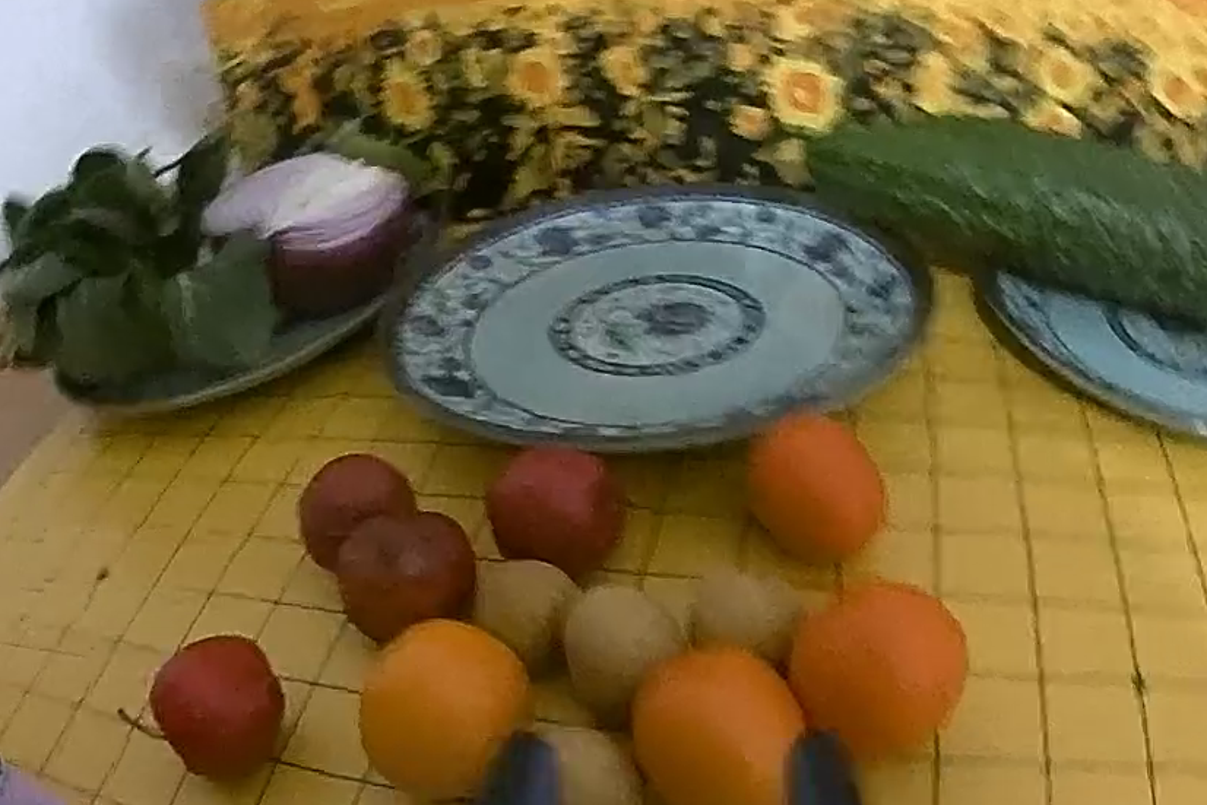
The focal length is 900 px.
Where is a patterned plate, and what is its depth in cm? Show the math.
Location: (614, 320)
Opposite edges: (386, 340), (927, 296)
Span in the image = √((927 - 386)² + (340 - 296)²) = 543 px
Actual span ≈ 17.0 cm
Depth = focal length × actual span / span in the image = 900 × 17.0 / 543 = 28.2 cm
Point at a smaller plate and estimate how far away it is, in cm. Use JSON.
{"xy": [1166, 373], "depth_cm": 25.3}
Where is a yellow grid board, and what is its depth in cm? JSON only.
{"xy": [1190, 756], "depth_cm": 16.4}
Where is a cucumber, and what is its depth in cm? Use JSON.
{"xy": [1101, 221], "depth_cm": 24.3}
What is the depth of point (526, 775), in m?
0.105
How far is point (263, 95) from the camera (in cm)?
35.9
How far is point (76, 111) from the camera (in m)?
0.391
